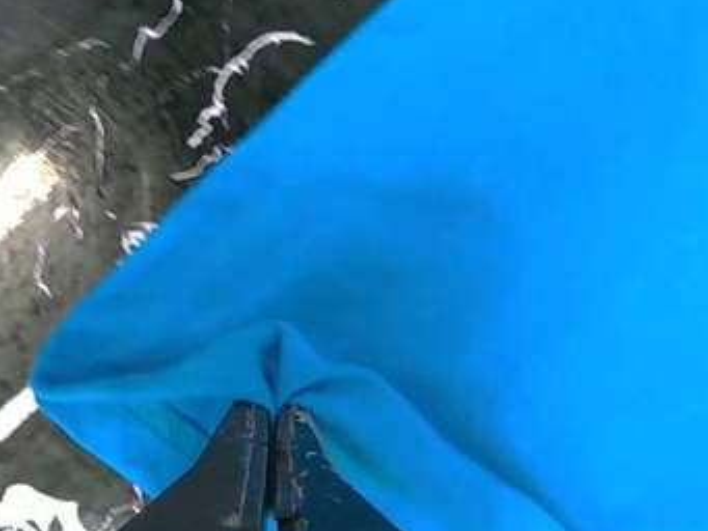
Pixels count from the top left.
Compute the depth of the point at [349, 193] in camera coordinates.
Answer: 20.9 cm
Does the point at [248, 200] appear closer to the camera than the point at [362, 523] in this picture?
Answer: No
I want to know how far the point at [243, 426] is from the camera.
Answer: 12.9 cm
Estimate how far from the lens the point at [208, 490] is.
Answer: 9.8 cm
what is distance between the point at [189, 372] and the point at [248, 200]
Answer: 4.6 cm
